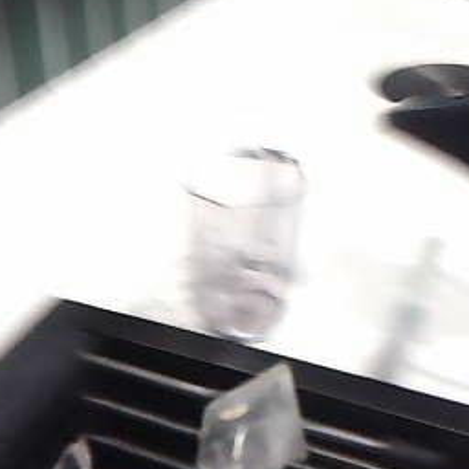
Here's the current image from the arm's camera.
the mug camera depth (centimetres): 48.8
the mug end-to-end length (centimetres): 12.4
